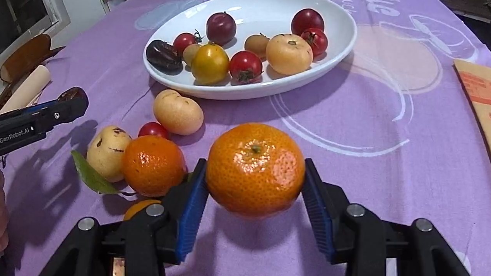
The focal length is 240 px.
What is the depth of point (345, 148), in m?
0.174
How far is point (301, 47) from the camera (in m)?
0.211
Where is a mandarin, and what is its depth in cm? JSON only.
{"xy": [255, 170], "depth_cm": 9.6}
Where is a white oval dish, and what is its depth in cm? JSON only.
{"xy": [258, 6], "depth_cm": 35.7}
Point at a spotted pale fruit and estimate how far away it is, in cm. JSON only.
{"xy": [108, 148], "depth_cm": 15.5}
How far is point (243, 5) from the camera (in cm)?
35.9
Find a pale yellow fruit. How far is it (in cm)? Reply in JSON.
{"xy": [178, 112], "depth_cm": 17.8}
